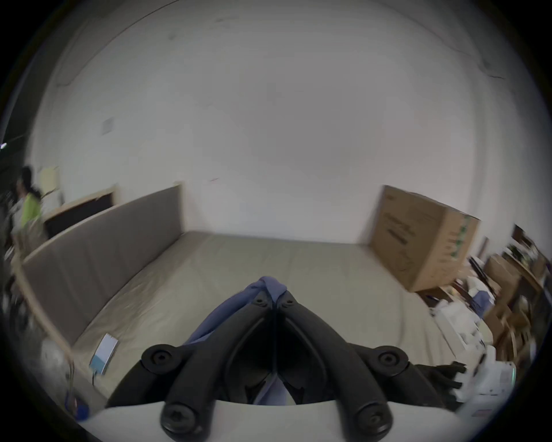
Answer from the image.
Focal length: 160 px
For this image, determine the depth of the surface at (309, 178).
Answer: 106.9 cm.
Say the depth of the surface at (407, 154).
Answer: About 95.0 cm from the camera.
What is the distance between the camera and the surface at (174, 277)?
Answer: It's roughly 67.8 cm from the lens.
